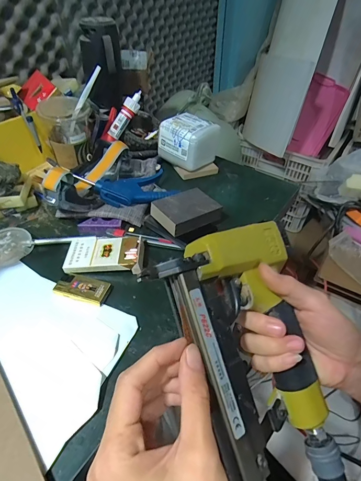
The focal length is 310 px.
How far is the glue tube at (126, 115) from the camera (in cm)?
62.3
